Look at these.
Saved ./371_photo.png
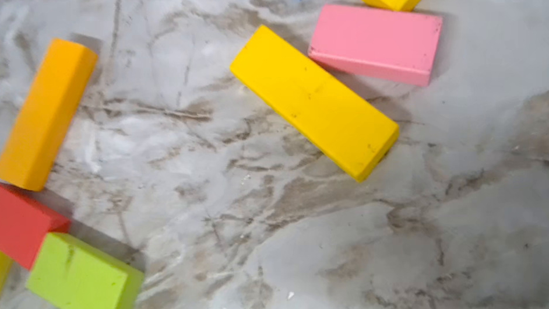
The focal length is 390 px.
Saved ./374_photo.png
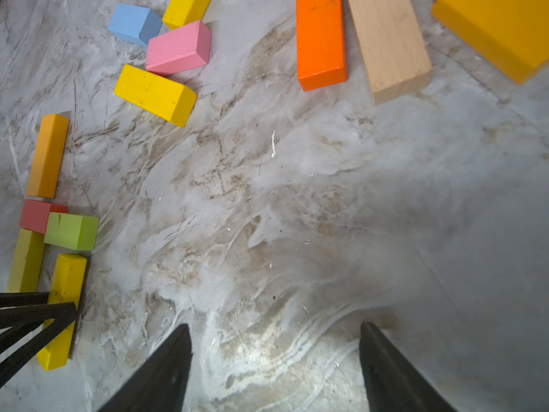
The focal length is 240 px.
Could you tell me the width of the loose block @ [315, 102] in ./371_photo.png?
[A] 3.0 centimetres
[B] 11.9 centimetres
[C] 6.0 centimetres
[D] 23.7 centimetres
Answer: A
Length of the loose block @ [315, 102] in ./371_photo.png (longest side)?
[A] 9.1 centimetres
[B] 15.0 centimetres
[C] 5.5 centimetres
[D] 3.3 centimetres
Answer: A
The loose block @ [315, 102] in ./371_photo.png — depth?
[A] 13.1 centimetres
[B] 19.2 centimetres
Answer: B
